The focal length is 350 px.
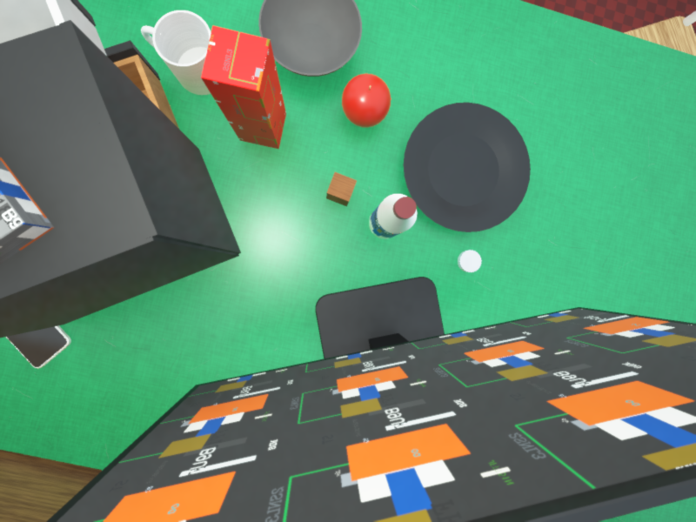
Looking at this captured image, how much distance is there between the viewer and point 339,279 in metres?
0.623

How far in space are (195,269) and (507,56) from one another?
68.4 centimetres

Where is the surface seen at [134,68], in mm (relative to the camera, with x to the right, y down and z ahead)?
(-329, -297, 538)

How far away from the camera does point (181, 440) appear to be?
303 mm

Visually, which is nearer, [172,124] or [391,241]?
[172,124]

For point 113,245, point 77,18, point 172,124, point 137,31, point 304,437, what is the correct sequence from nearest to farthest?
point 304,437 → point 113,245 → point 77,18 → point 172,124 → point 137,31

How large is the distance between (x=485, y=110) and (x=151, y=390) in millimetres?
763

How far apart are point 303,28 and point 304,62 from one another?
62 millimetres

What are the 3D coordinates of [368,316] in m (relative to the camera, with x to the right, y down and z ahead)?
(0.036, 0.097, 0.616)

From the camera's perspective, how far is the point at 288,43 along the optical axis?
0.623 meters

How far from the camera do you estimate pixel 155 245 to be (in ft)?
1.040

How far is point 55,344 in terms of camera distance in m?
0.576

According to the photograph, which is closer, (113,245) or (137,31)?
(113,245)

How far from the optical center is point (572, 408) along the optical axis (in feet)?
0.782

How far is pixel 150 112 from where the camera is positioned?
0.414m

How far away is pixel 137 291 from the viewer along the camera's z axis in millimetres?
549

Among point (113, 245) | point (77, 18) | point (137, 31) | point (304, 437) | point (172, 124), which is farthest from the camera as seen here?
point (137, 31)

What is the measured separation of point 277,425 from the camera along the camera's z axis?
0.297 metres

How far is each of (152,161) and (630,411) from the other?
1.470ft

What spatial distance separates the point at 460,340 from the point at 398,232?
0.177m

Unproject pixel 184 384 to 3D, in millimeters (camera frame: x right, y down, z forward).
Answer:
(-281, 211, 598)

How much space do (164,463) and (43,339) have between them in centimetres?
47.6
